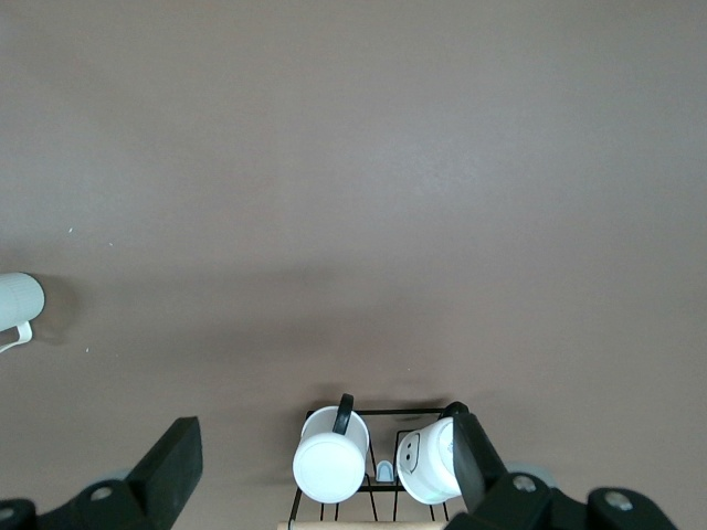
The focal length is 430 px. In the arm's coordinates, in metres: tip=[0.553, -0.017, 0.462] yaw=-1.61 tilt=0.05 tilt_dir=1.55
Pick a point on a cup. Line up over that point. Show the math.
Cup: at (329, 457)
Spot straight below the gripper: (362, 271)
Gap right in the picture ≈ -0.039 m
Gap up in the picture ≈ -0.212 m
Picture right, in the arm's axes = (cos(yaw), sin(yaw)) = (cos(-1.61), sin(-1.61)) = (-0.039, -0.999)
Picture up, in the arm's axes = (-sin(yaw), cos(yaw)) = (0.999, -0.039)
Move = gap right * picture right + gap up * picture up = -0.039 * (-0.039, -0.999) + (-0.212) * (0.999, -0.039) = (-0.210, 0.047) m
Target = tip + move = (0.553, -0.017) + (-0.210, 0.047) = (0.343, 0.030) m
Length of the move = sqrt((-0.210)^2 + 0.047^2) = 0.215 m
Lined up already (within 0.02 m)? 0.215 >= 0.02, so no
